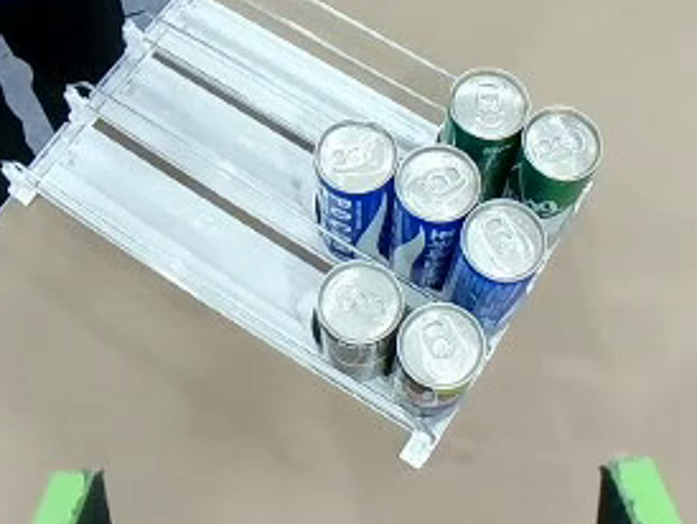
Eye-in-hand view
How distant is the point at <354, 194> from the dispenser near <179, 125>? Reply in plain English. The straight-line distance between the dispenser near <179, 125> and the point at <354, 194> is 0.223 metres.
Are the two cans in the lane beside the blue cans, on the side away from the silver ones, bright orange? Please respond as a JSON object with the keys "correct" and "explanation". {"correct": false, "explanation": "The two cans in that lane are green, not orange."}
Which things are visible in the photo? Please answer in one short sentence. The photo shows drink cans, a white and clear rack with lanes, a plain surface, a dark object in one corner, and two gripper fingertips.
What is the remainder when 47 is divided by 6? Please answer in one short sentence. The remainder is 5.
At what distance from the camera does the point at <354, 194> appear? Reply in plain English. Measured from the camera, the point at <354, 194> is 0.547 metres away.
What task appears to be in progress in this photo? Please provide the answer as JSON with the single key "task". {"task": "Handling drink cans in a multi-lane rack, probably stocking it or taking cans from it"}
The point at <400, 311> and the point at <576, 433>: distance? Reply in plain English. The distance of the point at <400, 311> from the point at <576, 433> is about 0.193 metres.
